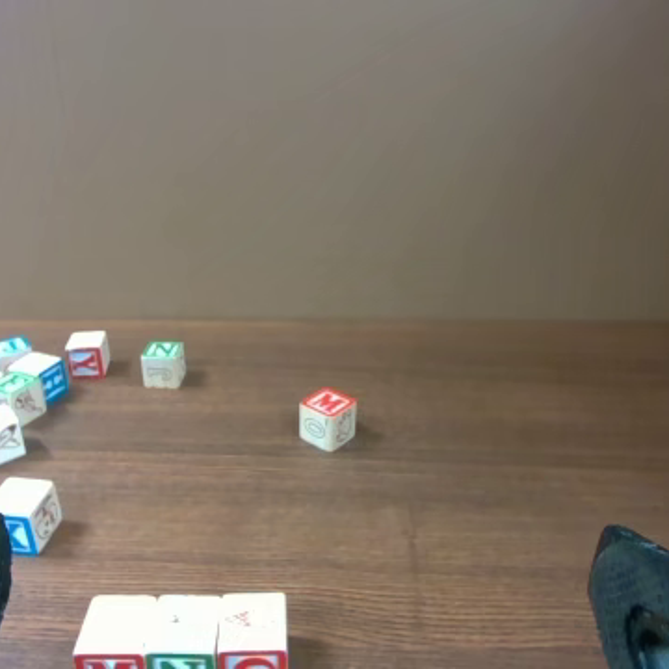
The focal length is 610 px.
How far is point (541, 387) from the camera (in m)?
0.511
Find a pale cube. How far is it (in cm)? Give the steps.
Pixel: (23, 500)
Edges: (1, 485), (51, 535)
Size in pixels = √((51 − 1)² + (535 − 485)²) = 71 px
Real size ≈ 4.1 cm
Distance = focal length × real size ÷ size in pixels = 610 × 4.1 ÷ 71 = 35.2 cm
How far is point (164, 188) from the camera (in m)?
0.582
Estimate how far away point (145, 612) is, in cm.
27.1
